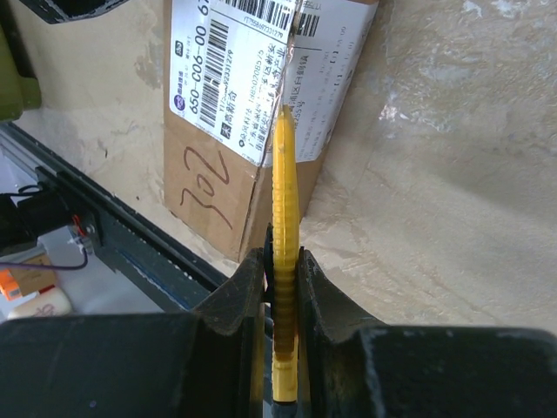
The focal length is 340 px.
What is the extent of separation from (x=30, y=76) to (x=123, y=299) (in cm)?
37.2

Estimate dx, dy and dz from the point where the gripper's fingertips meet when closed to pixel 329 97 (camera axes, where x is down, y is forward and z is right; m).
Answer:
(-0.073, 0.012, 0.022)

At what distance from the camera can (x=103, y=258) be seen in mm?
573

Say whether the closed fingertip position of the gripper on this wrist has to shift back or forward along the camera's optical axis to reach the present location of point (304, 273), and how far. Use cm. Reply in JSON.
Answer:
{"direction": "back", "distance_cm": 3.9}

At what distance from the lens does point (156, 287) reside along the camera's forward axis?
47.7 centimetres

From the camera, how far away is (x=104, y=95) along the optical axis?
36.8 centimetres

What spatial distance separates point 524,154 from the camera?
155 mm

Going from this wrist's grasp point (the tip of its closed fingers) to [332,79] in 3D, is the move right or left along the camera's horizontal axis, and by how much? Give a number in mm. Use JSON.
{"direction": "right", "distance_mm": 23}

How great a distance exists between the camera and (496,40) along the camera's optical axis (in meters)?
0.144

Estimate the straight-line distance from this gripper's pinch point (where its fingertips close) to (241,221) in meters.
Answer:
0.046

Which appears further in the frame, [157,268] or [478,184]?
[157,268]

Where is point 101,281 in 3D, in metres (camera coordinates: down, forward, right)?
(0.126, 0.638, -0.346)

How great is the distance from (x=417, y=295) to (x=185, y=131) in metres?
0.176

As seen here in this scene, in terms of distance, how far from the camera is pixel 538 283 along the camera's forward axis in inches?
6.84

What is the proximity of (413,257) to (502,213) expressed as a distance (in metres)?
0.058

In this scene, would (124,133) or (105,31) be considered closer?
(105,31)

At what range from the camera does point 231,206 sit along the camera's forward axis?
186 mm

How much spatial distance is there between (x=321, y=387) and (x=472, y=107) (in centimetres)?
15.2

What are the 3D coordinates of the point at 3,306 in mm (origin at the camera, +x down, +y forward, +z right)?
(220, 812, -678)

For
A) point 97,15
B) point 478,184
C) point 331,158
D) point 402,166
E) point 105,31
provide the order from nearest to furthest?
point 97,15
point 478,184
point 402,166
point 331,158
point 105,31

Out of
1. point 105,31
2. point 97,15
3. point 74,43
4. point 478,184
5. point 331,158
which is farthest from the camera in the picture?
point 74,43

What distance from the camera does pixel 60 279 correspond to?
0.861m

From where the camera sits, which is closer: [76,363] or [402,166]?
[76,363]

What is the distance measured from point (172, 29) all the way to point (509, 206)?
184 millimetres

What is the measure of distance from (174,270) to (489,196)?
36.1 centimetres

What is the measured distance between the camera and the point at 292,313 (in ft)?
0.395

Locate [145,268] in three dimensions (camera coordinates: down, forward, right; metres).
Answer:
(0.076, 0.480, -0.197)
